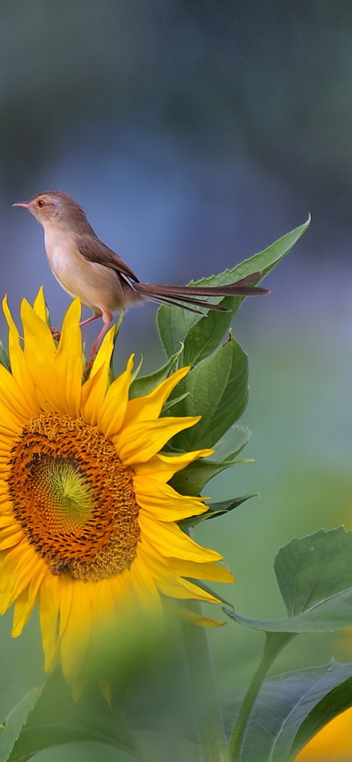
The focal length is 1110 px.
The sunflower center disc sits 55.4 cm from the camera.
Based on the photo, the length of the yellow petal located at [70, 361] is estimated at 5.7 cm.
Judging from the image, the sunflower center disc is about 8.7 cm long.
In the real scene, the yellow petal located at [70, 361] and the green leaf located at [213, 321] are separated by 7.5 cm, point to point.
